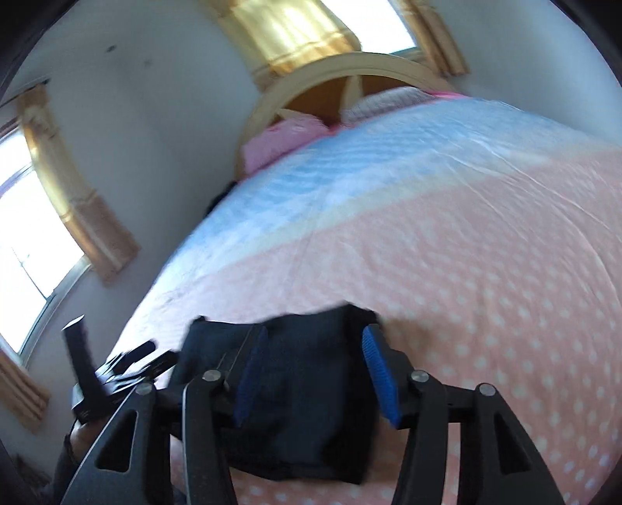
[request] Which is nearer to the camera, would you say: the bedspread at <467, 272> or the spot at <186, 104>?
[reply] the bedspread at <467, 272>
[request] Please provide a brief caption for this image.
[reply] Robotic grippers and black cloth on a bed
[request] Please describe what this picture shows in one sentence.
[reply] A bedroom is seen at a tilt, with black gripper fingers in the foreground near a folded black cloth on a bed with a pink and blue patterned cover, and curtained windows beyond.
